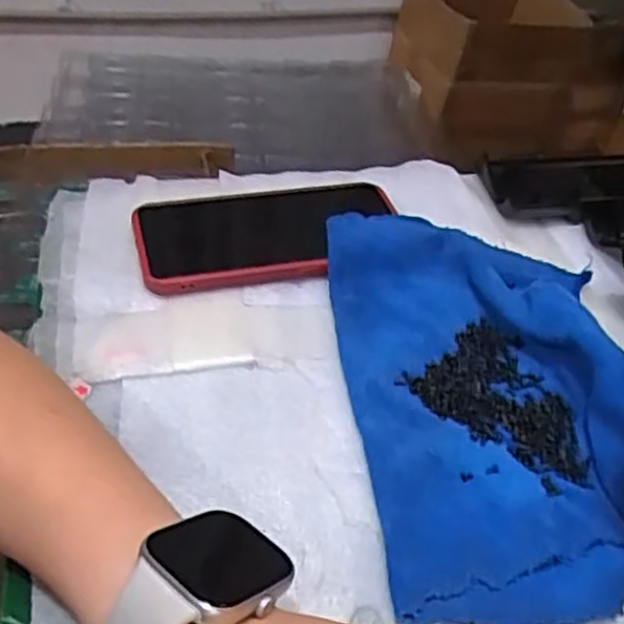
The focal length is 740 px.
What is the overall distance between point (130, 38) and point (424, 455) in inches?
56.52

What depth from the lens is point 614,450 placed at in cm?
34.7

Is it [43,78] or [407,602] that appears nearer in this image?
[407,602]

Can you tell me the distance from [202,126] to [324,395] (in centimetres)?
117.3

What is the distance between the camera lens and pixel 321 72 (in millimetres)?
1583

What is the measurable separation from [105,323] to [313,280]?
0.396 ft

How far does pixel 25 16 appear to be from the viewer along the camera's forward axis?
145.4 cm

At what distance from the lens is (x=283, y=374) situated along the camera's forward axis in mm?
387

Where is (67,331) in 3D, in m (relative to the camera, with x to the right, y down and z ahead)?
(-0.133, 0.011, 0.402)

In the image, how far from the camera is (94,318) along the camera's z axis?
408mm

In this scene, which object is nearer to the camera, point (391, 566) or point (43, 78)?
point (391, 566)

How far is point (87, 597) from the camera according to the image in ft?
0.81

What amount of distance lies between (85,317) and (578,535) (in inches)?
10.69

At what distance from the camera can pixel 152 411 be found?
364 millimetres

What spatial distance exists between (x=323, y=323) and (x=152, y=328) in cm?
9.3

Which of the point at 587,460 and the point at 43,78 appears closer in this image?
the point at 587,460

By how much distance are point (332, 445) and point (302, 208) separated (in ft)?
0.59

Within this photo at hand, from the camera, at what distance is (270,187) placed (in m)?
0.49

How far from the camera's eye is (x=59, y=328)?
0.40 metres

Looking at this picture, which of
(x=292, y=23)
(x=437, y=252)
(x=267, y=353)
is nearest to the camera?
(x=267, y=353)

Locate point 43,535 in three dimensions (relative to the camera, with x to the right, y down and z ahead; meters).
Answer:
(-0.093, 0.077, 0.258)

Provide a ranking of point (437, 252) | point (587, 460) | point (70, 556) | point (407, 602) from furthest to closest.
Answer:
point (437, 252)
point (587, 460)
point (407, 602)
point (70, 556)

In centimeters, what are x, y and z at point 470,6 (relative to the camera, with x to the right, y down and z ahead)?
(32.8, -63.3, 152.7)
